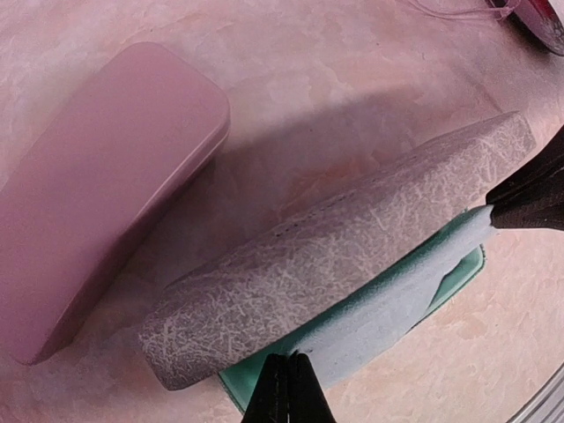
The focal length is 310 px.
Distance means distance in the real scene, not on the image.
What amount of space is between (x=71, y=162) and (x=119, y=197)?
0.029 meters

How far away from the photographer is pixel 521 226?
110 millimetres

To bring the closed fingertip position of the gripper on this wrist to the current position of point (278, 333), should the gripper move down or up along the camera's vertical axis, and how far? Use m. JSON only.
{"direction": "up", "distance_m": 0.022}

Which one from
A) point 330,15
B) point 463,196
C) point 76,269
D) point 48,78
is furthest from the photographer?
point 330,15

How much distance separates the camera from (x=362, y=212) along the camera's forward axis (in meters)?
0.078

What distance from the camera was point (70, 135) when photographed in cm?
11.3

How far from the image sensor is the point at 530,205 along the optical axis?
0.333 feet

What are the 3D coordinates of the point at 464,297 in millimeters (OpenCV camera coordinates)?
(118, 55, 174)

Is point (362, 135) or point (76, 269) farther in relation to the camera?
point (362, 135)

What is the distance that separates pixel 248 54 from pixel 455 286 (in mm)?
174

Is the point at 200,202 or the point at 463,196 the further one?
the point at 200,202

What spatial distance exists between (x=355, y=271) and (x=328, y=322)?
0.038 meters

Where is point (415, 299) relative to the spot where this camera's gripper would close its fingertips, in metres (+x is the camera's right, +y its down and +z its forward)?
(0.055, -0.014, 0.026)

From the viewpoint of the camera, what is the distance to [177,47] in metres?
0.160

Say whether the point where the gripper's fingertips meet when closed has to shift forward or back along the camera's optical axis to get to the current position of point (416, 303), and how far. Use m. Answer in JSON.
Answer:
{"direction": "forward", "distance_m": 0.027}

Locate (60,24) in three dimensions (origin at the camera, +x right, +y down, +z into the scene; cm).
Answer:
(-15.3, -13.0, 14.8)

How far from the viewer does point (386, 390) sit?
158 mm

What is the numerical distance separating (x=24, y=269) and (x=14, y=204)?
2.9cm

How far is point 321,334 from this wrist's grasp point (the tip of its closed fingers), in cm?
1.8

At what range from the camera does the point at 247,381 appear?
120 mm

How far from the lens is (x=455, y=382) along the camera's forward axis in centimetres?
16.6

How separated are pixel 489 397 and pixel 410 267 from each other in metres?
0.170

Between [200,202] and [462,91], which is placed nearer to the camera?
[200,202]

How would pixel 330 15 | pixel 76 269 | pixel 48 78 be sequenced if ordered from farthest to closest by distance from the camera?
pixel 330 15
pixel 48 78
pixel 76 269

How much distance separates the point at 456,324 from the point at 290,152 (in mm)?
151

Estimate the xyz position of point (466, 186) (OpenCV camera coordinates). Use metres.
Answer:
(0.057, -0.008, 0.085)

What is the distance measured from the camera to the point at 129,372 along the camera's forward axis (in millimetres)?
135
